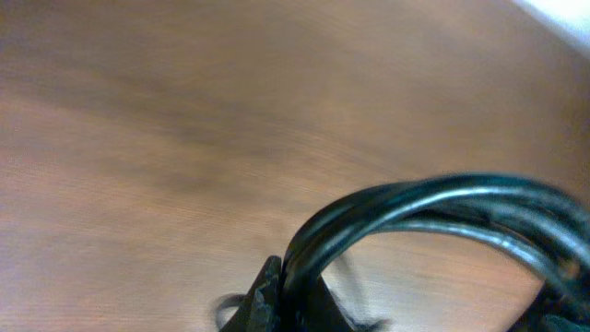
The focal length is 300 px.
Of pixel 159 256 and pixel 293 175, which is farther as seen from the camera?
pixel 293 175

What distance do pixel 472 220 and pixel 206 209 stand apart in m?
0.244

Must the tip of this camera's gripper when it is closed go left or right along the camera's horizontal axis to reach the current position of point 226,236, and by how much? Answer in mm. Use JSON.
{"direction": "left", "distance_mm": 68}

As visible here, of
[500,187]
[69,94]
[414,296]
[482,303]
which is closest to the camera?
[500,187]

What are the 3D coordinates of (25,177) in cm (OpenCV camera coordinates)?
(-21.4, 0.9, 23.4)

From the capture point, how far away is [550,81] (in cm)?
58.8

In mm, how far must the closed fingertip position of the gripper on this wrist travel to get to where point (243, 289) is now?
226

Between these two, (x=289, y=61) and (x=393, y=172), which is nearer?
(x=289, y=61)

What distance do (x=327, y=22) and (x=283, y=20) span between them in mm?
61

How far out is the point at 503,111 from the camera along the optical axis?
0.511 metres

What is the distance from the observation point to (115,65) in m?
0.269

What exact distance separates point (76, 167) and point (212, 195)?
0.115 m

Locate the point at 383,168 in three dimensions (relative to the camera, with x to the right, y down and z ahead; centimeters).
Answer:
(11.2, 0.2, 38.6)

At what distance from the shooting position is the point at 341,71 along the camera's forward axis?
0.374m

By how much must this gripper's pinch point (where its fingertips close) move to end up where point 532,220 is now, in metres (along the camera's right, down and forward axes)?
(0.073, -0.017, -0.005)

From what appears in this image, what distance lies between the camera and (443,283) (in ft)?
1.348

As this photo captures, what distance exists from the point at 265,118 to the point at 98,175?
0.165 metres

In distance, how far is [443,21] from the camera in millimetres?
468

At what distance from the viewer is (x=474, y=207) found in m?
0.089

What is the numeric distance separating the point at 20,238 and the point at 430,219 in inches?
11.50

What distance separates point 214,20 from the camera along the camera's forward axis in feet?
1.024

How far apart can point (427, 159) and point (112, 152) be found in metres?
0.381

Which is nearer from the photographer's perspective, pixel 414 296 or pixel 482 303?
pixel 414 296

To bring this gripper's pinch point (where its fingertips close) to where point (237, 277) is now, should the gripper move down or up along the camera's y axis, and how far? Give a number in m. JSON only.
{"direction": "down", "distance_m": 0.076}

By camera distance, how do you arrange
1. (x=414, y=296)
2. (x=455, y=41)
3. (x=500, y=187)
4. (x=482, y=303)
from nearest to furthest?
(x=500, y=187), (x=414, y=296), (x=482, y=303), (x=455, y=41)

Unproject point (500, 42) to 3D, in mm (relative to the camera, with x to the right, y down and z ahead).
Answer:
(364, -220, 528)

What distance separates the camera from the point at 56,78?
249 mm
